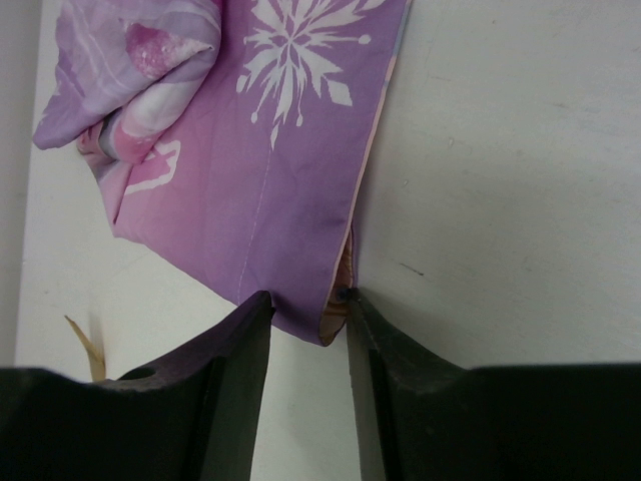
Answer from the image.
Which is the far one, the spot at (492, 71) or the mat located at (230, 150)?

The mat located at (230, 150)

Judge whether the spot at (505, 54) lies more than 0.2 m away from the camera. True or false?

False

